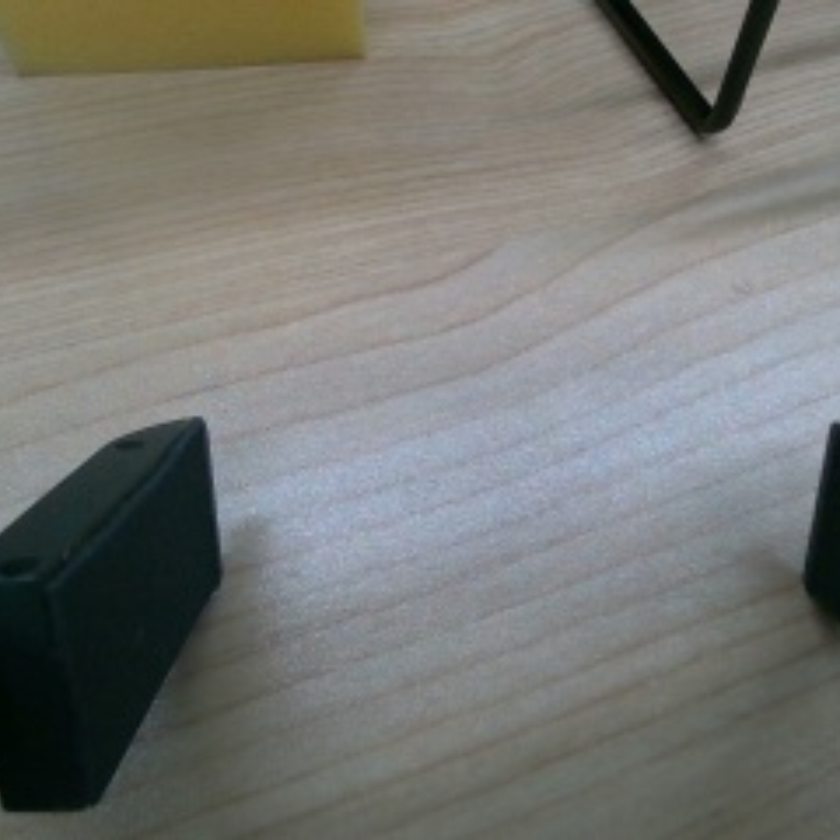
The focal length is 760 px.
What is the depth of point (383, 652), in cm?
9.5
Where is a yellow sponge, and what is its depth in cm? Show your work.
Pixel: (68, 36)
Edge pixels: (1, 36), (362, 36)
Span in pixels = 362 - 1 = 361 px
True span ≈ 6.6 cm
Depth = focal length × true span / span in pixels = 760 × 6.6 / 361 = 13.9 cm
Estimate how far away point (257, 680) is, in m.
0.093
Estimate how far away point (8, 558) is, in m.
0.060
